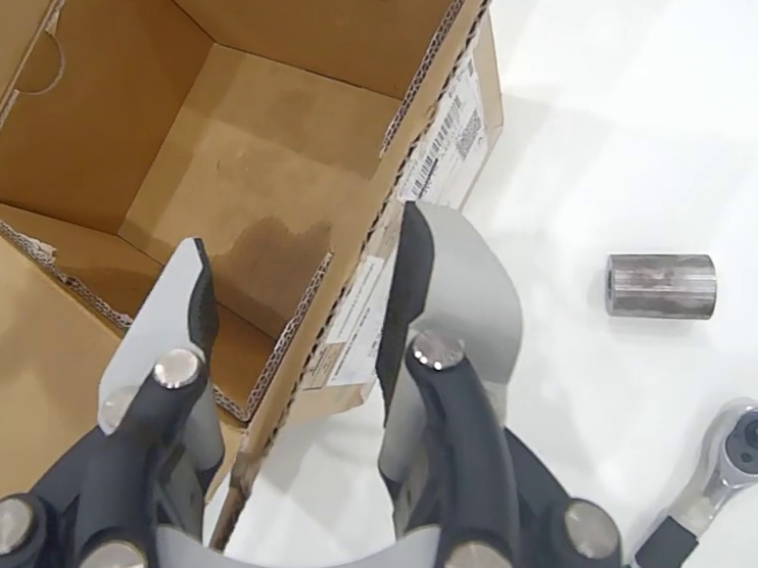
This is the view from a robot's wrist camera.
If the short metal cylinder at <661, 288>'s image x-coordinate (increasing rightward) were mistakenly reported using the dark stain's, would the value be too small or too large?
too small
If the dark stain slid steadily leftward across the picture while the short metal cylinder at <661, 288> stayed put, would their side-to-side gap shrink at first?
no
